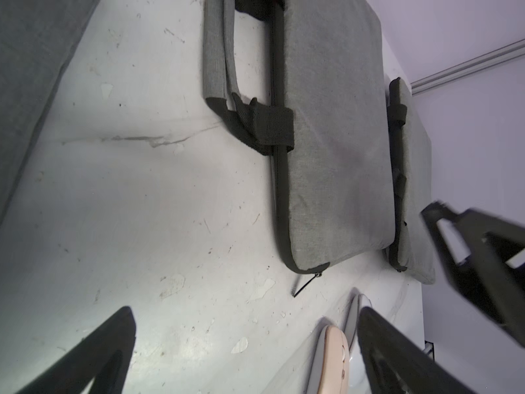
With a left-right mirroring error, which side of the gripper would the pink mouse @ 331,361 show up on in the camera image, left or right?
left
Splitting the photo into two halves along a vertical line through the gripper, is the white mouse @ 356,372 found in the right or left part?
right
